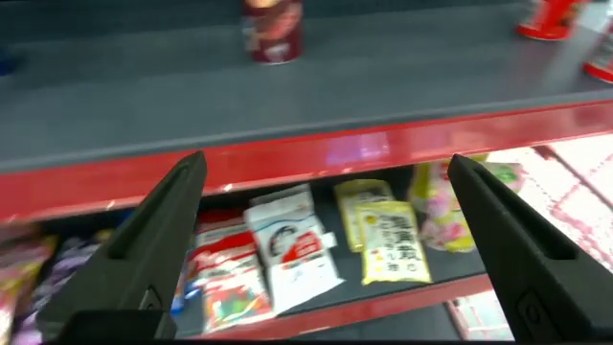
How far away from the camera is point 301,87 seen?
0.338 meters

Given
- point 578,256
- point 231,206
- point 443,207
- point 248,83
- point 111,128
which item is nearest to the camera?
point 578,256

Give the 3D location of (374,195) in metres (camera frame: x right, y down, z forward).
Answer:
(0.161, 0.042, 0.750)

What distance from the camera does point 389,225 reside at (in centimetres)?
68.1

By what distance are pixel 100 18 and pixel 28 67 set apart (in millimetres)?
118

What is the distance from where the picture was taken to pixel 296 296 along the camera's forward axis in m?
0.590

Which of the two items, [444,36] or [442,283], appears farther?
[442,283]

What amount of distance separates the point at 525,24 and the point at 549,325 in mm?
506

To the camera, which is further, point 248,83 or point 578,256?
point 248,83

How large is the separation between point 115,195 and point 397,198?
624 millimetres

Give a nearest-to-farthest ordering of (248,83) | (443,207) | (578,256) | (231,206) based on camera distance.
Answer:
(578,256), (248,83), (443,207), (231,206)

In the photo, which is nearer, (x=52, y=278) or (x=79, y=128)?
(x=79, y=128)

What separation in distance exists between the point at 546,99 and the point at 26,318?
851 millimetres

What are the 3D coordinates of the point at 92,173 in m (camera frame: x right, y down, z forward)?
(-0.177, -0.003, 0.259)

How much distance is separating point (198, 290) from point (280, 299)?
0.513ft

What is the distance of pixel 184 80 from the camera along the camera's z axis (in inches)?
14.11

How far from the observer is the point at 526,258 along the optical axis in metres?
0.083

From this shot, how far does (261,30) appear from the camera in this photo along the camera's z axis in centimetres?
35.4

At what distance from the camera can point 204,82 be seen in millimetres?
353

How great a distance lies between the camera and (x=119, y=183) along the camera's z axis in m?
0.265

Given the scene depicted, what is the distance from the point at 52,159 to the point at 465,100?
1.238ft

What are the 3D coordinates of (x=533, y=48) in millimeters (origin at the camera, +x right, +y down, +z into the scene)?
(298, -170, 411)

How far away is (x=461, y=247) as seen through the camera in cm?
65.6
